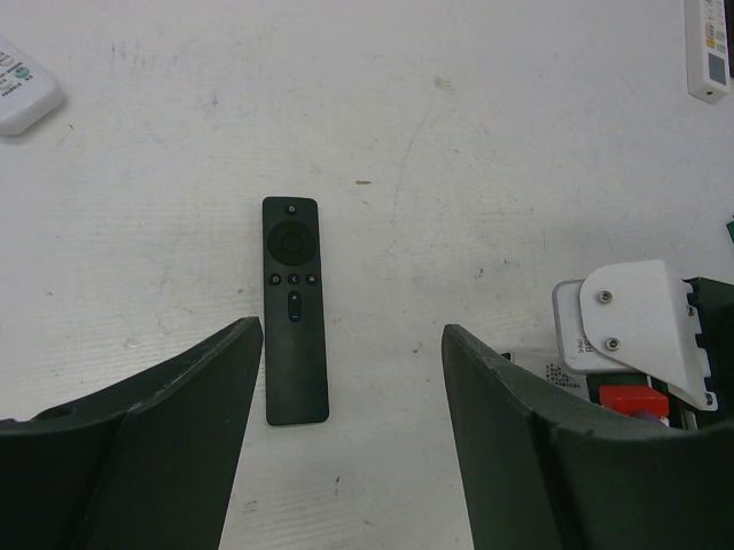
Question: What's the distance to the point at (379, 343) from the camera position? Roughly is fine.
Answer: 0.31 meters

Question: Work out how far the point at (471, 213) is from the camera's viewpoint. Roughly is fine.
Answer: 0.36 meters

Question: Seen from the camera, which is farther off, the point at (541, 505) or the point at (228, 190)?
Answer: The point at (228, 190)

Question: Find the depth of the point at (360, 322). Roughly is fine.
Answer: 0.31 meters

Question: What's the range from the camera to the point at (467, 364)? Roughly is fine.
Answer: 0.11 meters

Question: how far is it the point at (139, 320) to the point at (541, 505)
Roughly is fine.
Answer: 0.26 meters

Question: Looking at this photo, what's the depth of the point at (139, 320)? Roughly is fine.
Answer: 0.27 meters

